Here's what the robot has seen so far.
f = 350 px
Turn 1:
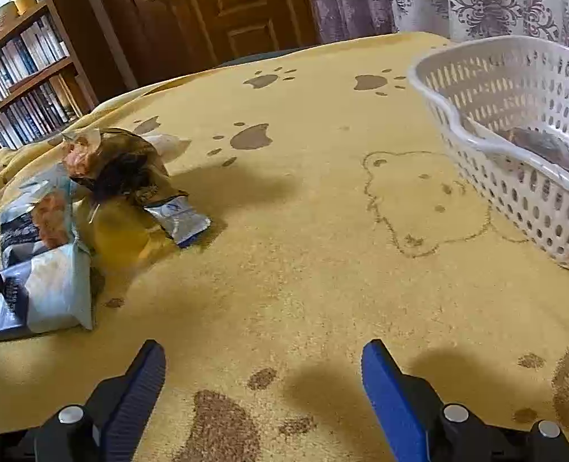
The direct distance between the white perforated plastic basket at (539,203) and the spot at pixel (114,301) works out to 23.2 centimeters.
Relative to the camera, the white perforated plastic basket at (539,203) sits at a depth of 11.6 centimeters.
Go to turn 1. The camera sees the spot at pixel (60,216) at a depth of 21.4 centimeters.
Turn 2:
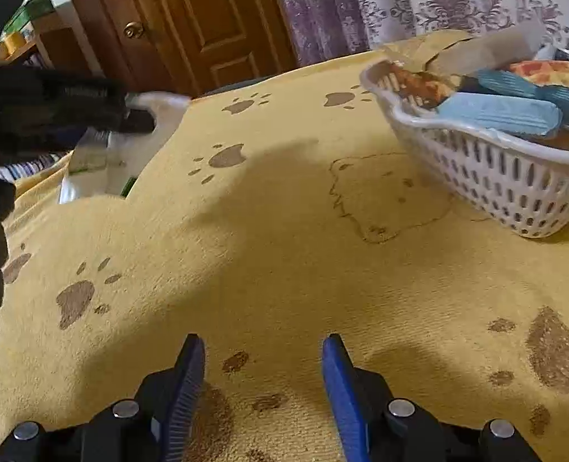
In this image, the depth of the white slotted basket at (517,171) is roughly 11.6 centimeters.
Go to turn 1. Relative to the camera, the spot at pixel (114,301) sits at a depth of 19.1 centimeters.
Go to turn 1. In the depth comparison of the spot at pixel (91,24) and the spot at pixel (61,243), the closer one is the spot at pixel (61,243).
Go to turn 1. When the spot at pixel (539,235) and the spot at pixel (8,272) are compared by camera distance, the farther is the spot at pixel (8,272).
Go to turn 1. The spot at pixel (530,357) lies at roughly 11.6 centimeters from the camera.
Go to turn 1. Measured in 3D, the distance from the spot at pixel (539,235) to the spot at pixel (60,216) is 29.9 centimeters.
